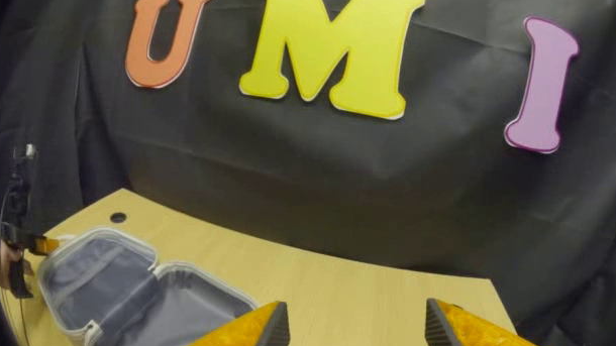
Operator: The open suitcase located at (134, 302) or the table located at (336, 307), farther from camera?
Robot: table
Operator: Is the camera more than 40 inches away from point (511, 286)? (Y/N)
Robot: N
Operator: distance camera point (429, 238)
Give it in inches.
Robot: 29.1
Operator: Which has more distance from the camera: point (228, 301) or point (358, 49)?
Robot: point (358, 49)
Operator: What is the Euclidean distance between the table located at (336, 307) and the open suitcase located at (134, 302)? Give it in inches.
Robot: 15.1
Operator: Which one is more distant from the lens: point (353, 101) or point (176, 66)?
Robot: point (176, 66)
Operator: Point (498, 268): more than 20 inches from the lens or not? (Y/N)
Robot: Y
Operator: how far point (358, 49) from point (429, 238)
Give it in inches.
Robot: 20.3
